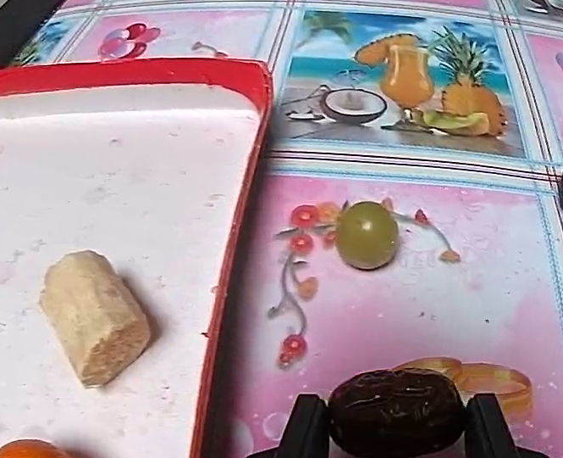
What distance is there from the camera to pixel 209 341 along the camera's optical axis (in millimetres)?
149

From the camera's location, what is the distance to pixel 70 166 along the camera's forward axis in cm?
24.0

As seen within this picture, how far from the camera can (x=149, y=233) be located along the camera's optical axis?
8.27 inches

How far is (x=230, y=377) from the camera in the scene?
0.173 metres

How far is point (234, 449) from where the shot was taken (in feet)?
0.515

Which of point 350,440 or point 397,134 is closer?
point 350,440

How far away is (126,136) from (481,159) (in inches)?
6.78

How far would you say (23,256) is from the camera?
0.207m

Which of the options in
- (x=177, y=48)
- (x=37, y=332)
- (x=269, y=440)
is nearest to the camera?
(x=269, y=440)

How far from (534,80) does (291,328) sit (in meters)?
0.210

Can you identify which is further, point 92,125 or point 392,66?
point 392,66

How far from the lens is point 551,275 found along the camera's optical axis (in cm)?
18.9

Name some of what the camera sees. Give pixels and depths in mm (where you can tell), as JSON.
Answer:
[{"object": "red tray", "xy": [244, 160]}, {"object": "date", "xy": [398, 415], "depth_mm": 109}]

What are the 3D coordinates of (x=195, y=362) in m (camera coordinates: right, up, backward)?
(-0.030, -0.045, -0.174)

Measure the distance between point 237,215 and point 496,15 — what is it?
0.850 feet

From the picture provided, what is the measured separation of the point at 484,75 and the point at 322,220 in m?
0.144

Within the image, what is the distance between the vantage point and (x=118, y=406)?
165 millimetres

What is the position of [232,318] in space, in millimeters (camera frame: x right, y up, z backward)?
(-18, -32, -188)
